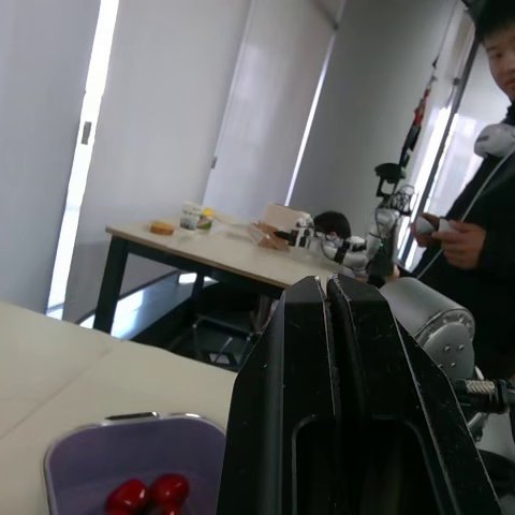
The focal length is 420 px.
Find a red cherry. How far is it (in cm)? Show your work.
Location: (171, 487)
Opposite edges: (150, 491), (189, 488)
Size in pixels = √((189 − 150)² + (491 − 488)²) = 39 px
Actual size ≈ 3.1 cm
Distance = focal length × actual size / size in pixels = 420 × 3.1 / 39 = 33.4 cm
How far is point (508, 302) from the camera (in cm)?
92.5
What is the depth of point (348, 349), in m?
0.066
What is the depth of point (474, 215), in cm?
94.9
